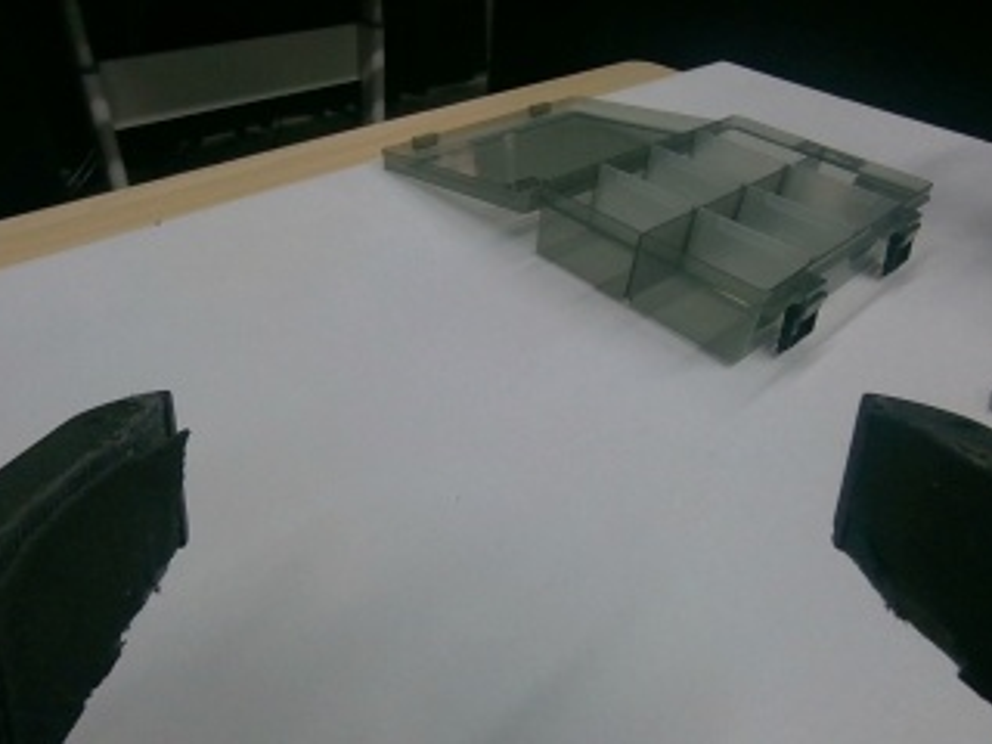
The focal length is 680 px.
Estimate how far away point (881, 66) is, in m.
0.71
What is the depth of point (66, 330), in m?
0.31
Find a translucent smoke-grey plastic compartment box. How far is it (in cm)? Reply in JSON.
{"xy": [717, 218], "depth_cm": 33.5}
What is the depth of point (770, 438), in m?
0.28
